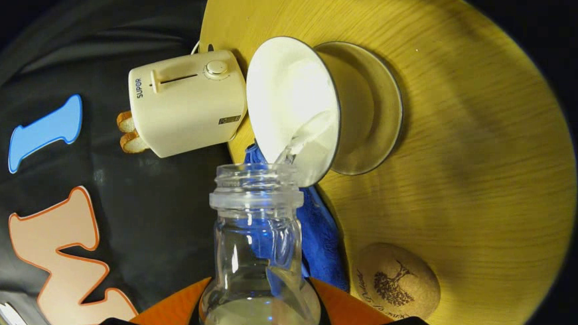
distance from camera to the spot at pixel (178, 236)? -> Around 36.5 centimeters.
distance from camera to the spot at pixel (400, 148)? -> Around 13.0 centimeters.
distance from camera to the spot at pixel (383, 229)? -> Around 15.6 centimeters.
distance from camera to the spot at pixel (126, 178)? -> Around 34.4 centimeters.
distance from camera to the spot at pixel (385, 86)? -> Around 11.6 centimeters.
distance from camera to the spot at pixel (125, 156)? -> Around 34.8 centimeters.
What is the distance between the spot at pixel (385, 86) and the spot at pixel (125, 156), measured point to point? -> Around 46.0 centimeters.
